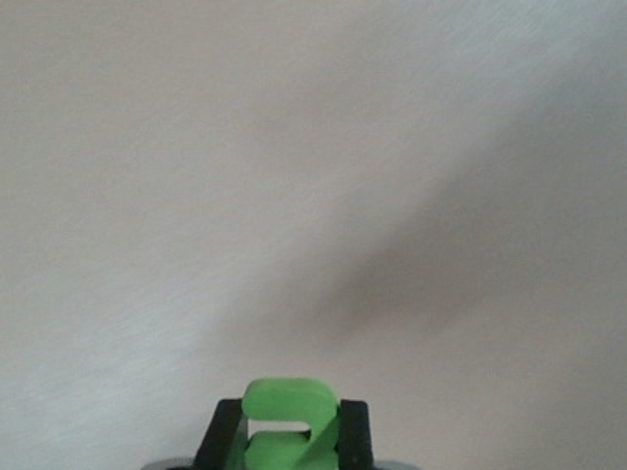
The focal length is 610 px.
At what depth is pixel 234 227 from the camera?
23.1 cm

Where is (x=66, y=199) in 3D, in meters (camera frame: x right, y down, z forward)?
(-0.093, -0.013, 0.231)

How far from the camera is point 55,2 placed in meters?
0.229

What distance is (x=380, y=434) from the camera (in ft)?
0.761

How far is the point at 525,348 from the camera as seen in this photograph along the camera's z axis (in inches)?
9.06

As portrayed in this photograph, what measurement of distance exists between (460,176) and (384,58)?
0.053 metres

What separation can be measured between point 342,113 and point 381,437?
0.408 ft

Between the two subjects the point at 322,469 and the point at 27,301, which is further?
the point at 27,301

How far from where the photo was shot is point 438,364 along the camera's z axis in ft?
0.757

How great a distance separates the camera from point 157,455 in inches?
9.20

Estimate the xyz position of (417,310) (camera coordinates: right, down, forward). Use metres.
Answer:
(0.040, 0.029, 0.230)

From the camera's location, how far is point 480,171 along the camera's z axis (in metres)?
0.229

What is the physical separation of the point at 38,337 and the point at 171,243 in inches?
2.45

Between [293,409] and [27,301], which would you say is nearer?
[293,409]

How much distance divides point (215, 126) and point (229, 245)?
0.149ft

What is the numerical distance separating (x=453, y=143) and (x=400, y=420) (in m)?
0.107

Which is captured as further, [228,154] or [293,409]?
[228,154]

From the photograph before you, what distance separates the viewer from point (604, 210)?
22.8cm

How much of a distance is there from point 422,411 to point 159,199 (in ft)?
0.421

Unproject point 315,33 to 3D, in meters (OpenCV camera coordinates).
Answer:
(0.001, -0.076, 0.228)

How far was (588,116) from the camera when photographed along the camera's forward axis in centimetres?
22.7
